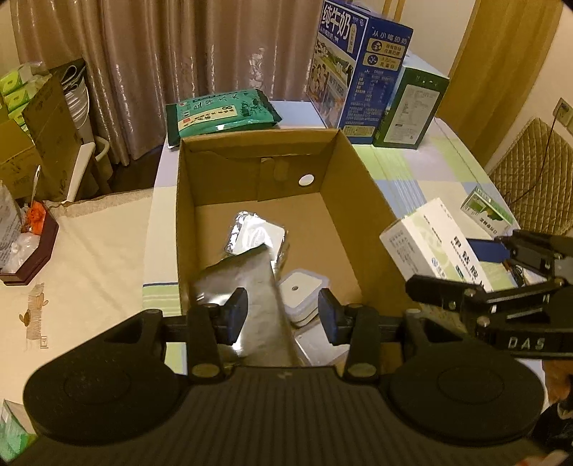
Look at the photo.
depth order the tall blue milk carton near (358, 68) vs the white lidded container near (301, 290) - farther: the tall blue milk carton
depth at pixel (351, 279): 35.8cm
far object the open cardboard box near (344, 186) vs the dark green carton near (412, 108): the dark green carton
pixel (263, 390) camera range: 5.4cm
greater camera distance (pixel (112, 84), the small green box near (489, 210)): pixel (112, 84)
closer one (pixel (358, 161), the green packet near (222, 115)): pixel (358, 161)
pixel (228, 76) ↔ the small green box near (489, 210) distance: 136.8cm
